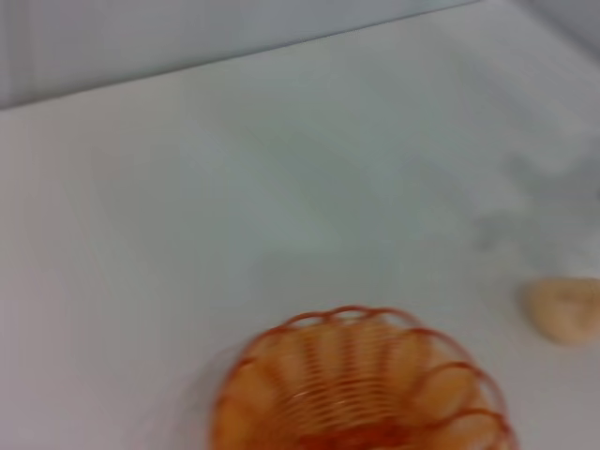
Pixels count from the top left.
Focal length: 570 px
- What is the true 3D distance from the spot at pixel (376,405) to the spot at pixel (190,365)?
- 13.3 centimeters
- How far away does the spot at pixel (389,293) sit from the point where this was shot?
- 45.3 centimeters
- What is the direct line distance between the spot at pixel (337,86) and the spot at pixel (531,146)?
- 22.9 centimeters
- So how far away from us is the spot at pixel (190,365) in this picture?
- 38.9 centimeters
- What's the distance from my viewpoint to the spot at pixel (531,146)?
- 63.0 centimeters
- The spot at pixel (234,334) vs the spot at pixel (476,19): is the first one nearer the camera? Write 1 for yes and 0 for no.
- 1
- Would the spot at pixel (376,405) be farther from the viewpoint than the spot at pixel (337,86)? Write 1 for yes and 0 for no.
- 0
- Distance between the spot at pixel (476,19) and the spot at pixel (234,334) please
- 58.0 centimeters
